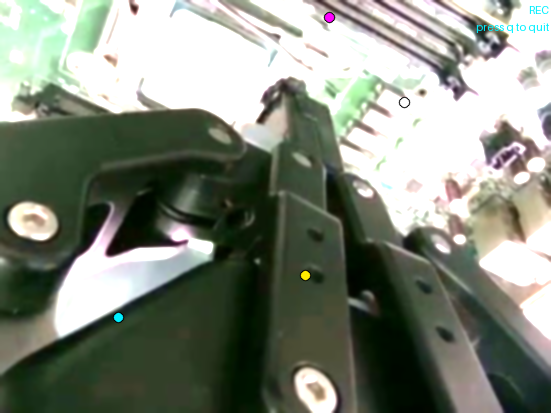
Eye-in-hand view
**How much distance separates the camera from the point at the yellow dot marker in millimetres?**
~85 millimetres.

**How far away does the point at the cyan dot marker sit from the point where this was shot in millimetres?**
~73 millimetres.

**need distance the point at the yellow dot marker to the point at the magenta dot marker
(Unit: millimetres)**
~139 millimetres.

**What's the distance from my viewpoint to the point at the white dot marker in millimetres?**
~215 millimetres.

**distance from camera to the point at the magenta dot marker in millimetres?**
~198 millimetres.

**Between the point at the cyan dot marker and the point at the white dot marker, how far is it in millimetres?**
~167 millimetres.

